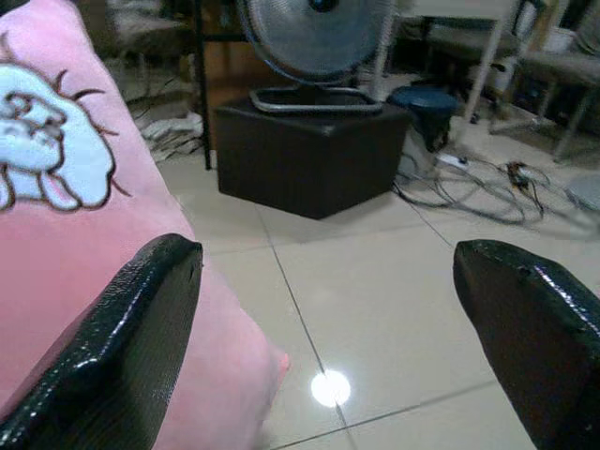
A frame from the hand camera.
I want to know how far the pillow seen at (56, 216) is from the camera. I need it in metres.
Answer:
0.190 m
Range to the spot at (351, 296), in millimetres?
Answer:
926 mm
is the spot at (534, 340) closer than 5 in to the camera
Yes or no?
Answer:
yes
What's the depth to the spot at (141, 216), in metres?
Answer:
0.219 m
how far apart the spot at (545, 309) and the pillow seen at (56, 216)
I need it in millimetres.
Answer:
207 mm
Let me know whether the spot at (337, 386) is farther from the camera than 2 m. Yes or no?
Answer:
no
